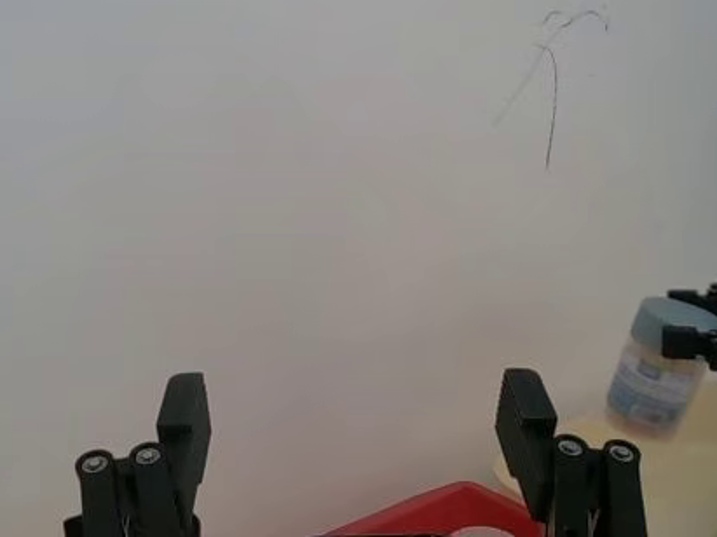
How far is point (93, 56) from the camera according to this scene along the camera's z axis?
1.344 feet

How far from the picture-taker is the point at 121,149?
424 millimetres

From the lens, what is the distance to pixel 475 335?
633 mm

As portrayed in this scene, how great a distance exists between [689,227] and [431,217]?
1.396 ft

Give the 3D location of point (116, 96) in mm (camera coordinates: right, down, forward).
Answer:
(-145, -102, 419)

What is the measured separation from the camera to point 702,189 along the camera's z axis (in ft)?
2.787

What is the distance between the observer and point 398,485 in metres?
0.592

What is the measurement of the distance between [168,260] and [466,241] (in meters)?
0.276

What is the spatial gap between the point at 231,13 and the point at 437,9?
186 millimetres

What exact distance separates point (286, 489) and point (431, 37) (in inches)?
14.78

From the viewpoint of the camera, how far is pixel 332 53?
1.681ft

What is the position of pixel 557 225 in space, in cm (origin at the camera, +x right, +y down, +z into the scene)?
(19.6, -4.1, 68.9)

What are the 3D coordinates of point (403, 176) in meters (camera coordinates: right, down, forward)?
(0.036, -0.072, 0.564)

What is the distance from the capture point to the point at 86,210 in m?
0.413

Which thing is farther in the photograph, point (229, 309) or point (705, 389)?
point (705, 389)

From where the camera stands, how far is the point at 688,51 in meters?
0.798

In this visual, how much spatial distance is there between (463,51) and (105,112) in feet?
1.009

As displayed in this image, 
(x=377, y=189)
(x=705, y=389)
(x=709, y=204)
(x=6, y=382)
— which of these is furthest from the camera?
(x=709, y=204)

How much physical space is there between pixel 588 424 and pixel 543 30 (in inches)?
14.38

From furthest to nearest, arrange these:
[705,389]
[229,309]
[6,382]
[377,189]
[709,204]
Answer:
[709,204]
[705,389]
[377,189]
[229,309]
[6,382]

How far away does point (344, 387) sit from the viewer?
1.792 feet

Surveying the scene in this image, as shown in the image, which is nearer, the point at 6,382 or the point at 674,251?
the point at 6,382
